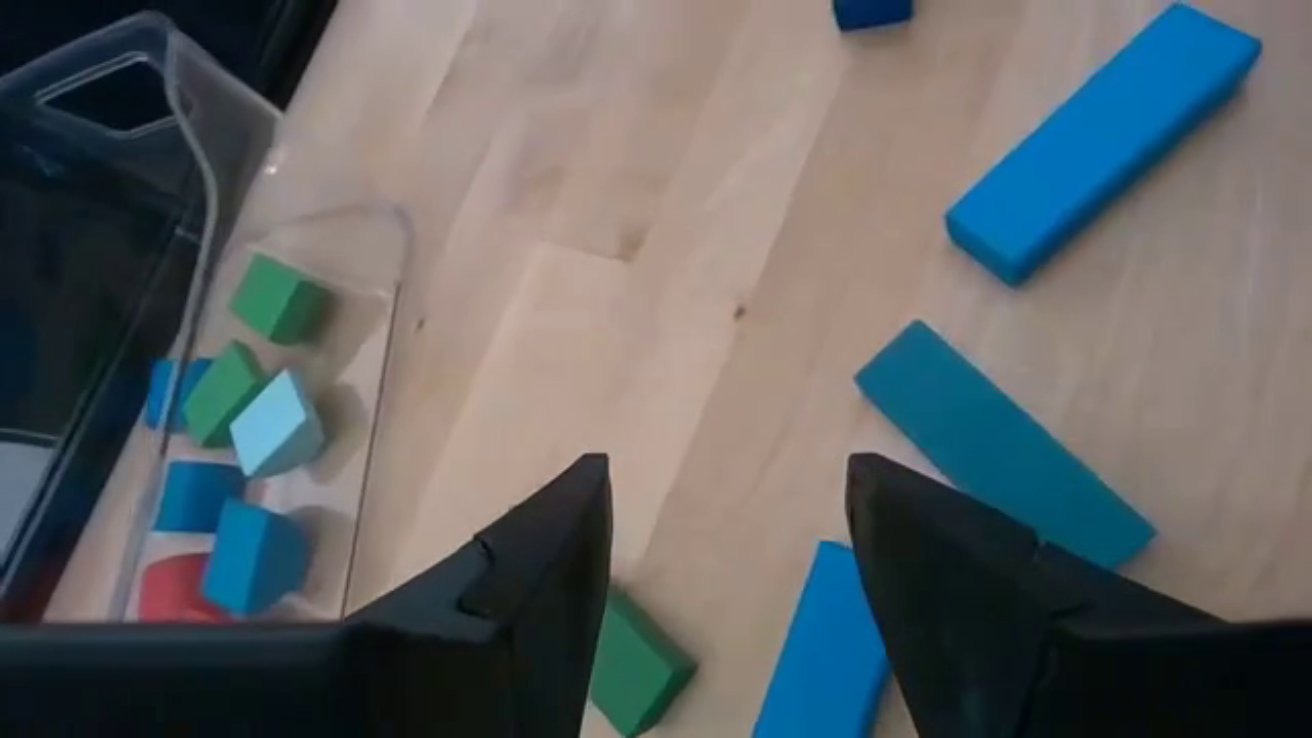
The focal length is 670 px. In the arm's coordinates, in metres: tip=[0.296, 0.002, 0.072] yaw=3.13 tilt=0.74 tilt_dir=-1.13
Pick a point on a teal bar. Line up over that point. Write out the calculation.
Teal bar: at (997, 441)
Where the gripper would land: (816, 531)
Offset right in the picture ≈ 0.049 m
Offset up in the picture ≈ 0.020 m
Picture right, in the arm's axes = (cos(yaw), sin(yaw)) = (cos(3.13), sin(3.13)) = (-1.000, 0.012)
Picture up, in the arm's axes = (-sin(yaw), cos(yaw)) = (-0.012, -1.000)
Move = offset right * picture right + offset up * picture up = 0.049 * (-1.000, 0.012) + 0.020 * (-0.012, -1.000) = (-0.049, -0.019) m
New position = tip + move = (0.296, 0.002) + (-0.049, -0.019) = (0.247, -0.017) m
Length of the move = sqrt((-0.049)^2 + (-0.019)^2) = 0.053 m
Lined up before the move (within 0.02 m)? 0.053 >= 0.02, so no
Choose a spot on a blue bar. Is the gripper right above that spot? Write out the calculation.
Blue bar: at (816, 640)
Where the gripper would land: (816, 531)
Offset right in the picture ≈ 0.000 m
Offset up in the picture ≈ -0.028 m
Picture right, in the arm's axes = (cos(yaw), sin(yaw)) = (cos(3.13), sin(3.13)) = (-1.000, 0.012)
Picture up, in the arm's axes = (-sin(yaw), cos(yaw)) = (-0.012, -1.000)
Move = offset right * picture right + offset up * picture up = 0.000 * (-1.000, 0.012) + (-0.028) * (-0.012, -1.000) = (0.000, 0.028) m
New position = tip + move = (0.296, 0.002) + (0.000, 0.028) = (0.296, 0.030) m
Length of the move = sqrt(0.000^2 + 0.028^2) = 0.028 m
Lined up (within 0.02 m)? 0.028 >= 0.02, so no
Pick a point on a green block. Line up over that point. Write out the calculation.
Green block: at (632, 657)
Where the gripper would land: (816, 531)
Offset right in the picture ≈ -0.052 m
Offset up in the picture ≈ -0.035 m
Picture right, in the arm's axes = (cos(yaw), sin(yaw)) = (cos(3.13), sin(3.13)) = (-1.000, 0.012)
Picture up, in the arm's axes = (-sin(yaw), cos(yaw)) = (-0.012, -1.000)
Move = offset right * picture right + offset up * picture up = -0.052 * (-1.000, 0.012) + (-0.035) * (-0.012, -1.000) = (0.052, 0.034) m
New position = tip + move = (0.296, 0.002) + (0.052, 0.034) = (0.348, 0.036) m
Length of the move = sqrt(0.052^2 + 0.034^2) = 0.062 m
Lined up before the move (within 0.02 m)? 0.062 >= 0.02, so no
